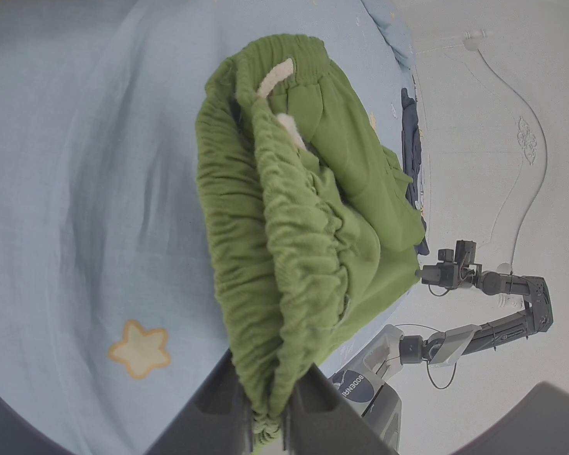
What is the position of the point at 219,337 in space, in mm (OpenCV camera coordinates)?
(-43, 75, 120)

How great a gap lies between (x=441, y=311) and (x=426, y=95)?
1.066m

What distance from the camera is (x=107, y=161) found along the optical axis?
0.070m

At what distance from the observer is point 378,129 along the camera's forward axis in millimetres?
347

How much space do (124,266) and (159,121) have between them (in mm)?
77

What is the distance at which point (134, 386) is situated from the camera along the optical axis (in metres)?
0.076

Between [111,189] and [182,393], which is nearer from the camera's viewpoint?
[111,189]

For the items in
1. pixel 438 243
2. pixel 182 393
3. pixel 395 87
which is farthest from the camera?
pixel 438 243

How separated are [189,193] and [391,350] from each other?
2.036 ft

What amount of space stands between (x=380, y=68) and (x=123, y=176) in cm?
58.7

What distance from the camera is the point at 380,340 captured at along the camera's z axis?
47.4 centimetres

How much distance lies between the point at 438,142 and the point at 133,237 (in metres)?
1.193

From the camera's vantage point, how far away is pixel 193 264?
0.107m

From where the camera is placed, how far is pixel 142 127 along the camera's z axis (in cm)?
8.0

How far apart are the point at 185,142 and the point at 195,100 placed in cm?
2.7

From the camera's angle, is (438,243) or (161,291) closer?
(161,291)

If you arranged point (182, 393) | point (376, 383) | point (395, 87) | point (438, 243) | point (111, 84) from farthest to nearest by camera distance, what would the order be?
point (438, 243), point (395, 87), point (376, 383), point (182, 393), point (111, 84)

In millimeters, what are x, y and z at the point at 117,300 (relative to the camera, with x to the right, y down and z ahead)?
(-81, 36, 75)

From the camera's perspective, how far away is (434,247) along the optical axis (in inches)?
32.31

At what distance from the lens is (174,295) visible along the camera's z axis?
3.87 inches

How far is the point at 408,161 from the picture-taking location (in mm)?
549

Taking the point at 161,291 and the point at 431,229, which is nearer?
the point at 161,291

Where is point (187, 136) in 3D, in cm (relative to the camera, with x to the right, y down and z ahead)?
(-5.3, -5.1, 9.9)
